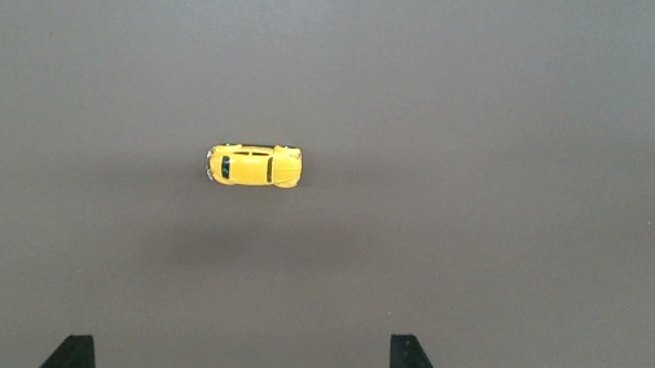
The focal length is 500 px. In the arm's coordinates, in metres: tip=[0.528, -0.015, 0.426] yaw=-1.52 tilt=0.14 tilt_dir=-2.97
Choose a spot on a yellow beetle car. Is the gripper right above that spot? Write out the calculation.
Yellow beetle car: at (233, 165)
Spot straight below the gripper: (260, 122)
Gap right in the image ≈ -0.030 m
Gap up in the image ≈ -0.041 m
Image right, in the arm's axes = (cos(yaw), sin(yaw)) = (cos(-1.52), sin(-1.52)) = (0.051, -0.999)
Image up, in the arm's axes = (-sin(yaw), cos(yaw)) = (0.999, 0.051)
Move = gap right × image right + gap up × image up = -0.030 × (0.051, -0.999) + (-0.041) × (0.999, 0.051) = (-0.042, 0.028) m
Goal = tip + move = (0.528, -0.015) + (-0.042, 0.028) = (0.486, 0.013) m
Length of the move = √((-0.042)² + 0.028²) = 0.050 m
Lined up (within 0.02 m)? 0.050 ≥ 0.02, so no
